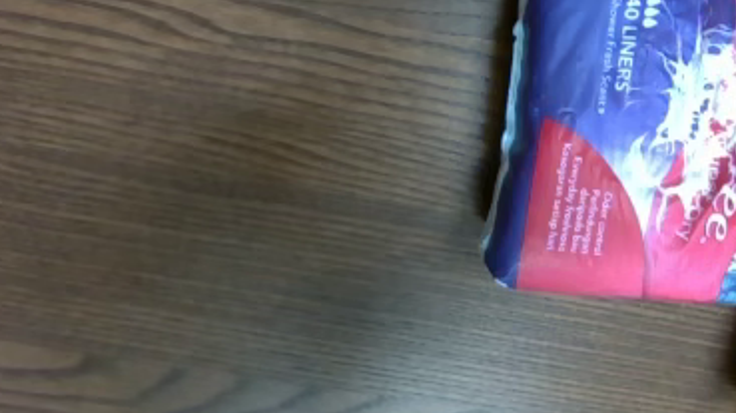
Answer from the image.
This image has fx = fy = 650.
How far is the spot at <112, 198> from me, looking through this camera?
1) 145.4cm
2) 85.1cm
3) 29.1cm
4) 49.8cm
3
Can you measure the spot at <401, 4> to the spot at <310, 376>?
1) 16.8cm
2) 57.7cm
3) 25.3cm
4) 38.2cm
1
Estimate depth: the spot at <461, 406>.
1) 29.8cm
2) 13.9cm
1
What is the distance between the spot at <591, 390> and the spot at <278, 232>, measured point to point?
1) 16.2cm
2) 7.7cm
1
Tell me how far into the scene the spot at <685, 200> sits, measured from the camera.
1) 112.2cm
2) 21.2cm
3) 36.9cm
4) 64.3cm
2
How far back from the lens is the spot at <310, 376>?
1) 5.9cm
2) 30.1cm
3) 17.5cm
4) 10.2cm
2
